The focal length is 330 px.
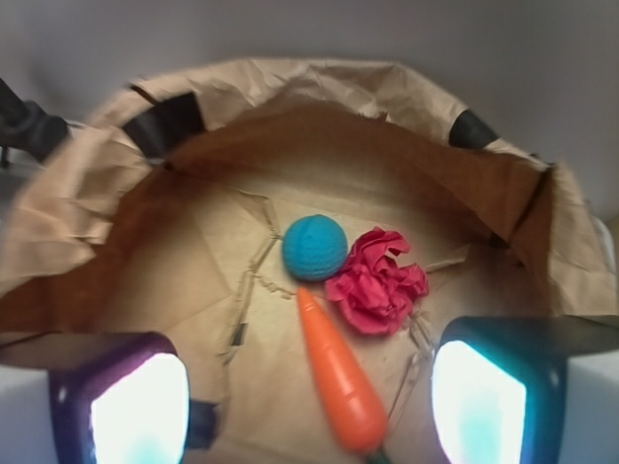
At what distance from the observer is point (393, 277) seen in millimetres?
205

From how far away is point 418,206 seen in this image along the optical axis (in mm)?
239

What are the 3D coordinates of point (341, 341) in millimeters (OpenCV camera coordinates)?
(19, 66, 196)

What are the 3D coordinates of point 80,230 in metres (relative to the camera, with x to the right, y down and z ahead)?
(-0.110, -0.001, 0.148)

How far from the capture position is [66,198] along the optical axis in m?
0.147

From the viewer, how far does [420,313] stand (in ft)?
0.694

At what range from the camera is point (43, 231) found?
0.454 ft

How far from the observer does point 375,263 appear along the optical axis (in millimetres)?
206

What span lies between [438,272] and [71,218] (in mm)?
219

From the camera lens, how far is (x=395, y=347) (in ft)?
0.668

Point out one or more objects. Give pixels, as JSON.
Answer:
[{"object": "red ruffled wad", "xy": [377, 288]}]

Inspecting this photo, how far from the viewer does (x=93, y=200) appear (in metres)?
0.157
